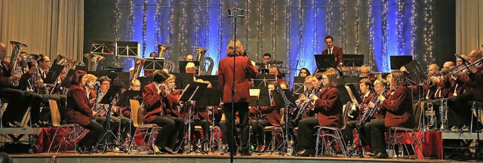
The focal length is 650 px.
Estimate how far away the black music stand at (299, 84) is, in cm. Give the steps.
Edge pixels: (299, 76), (299, 94)
True size: about 30.4 cm
Size in the image = 94 - 76 = 18 px
Depth = focal length * true size / size in the image = 650 * 30.4 / 18 = 1097.8 cm
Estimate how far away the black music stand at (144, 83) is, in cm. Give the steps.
Edge pixels: (138, 79), (152, 79)
True size: about 25.6 cm
Size in the image = 152 - 138 = 14 px
Depth = focal length * true size / size in the image = 650 * 25.6 / 14 = 1188.6 cm
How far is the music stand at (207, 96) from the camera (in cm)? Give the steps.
Edge pixels: (195, 101), (220, 101)
True size: about 38.4 cm
Size in the image = 220 - 195 = 25 px
Depth = focal length * true size / size in the image = 650 * 38.4 / 25 = 998.4 cm
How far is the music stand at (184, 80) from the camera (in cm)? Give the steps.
Edge pixels: (175, 80), (194, 80)
True size: about 31.2 cm
Size in the image = 194 - 175 = 19 px
Depth = focal length * true size / size in the image = 650 * 31.2 / 19 = 1067.4 cm
